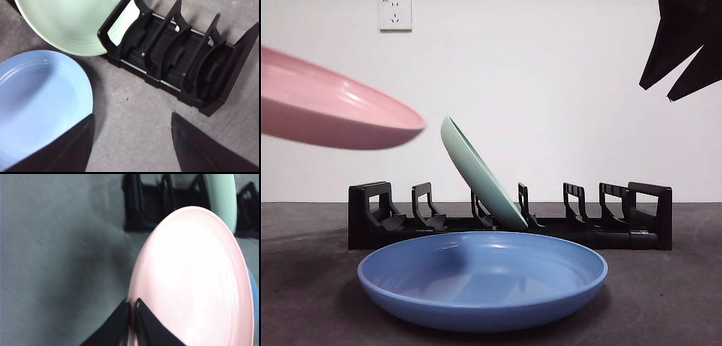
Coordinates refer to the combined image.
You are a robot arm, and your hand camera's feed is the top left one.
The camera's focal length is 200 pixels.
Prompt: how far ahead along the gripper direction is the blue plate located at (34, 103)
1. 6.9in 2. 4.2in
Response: 1.

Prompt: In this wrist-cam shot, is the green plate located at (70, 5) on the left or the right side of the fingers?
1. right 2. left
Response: 2.

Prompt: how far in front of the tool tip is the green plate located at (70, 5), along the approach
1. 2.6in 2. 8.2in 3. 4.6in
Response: 2.

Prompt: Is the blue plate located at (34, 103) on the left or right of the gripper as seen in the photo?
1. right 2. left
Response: 2.

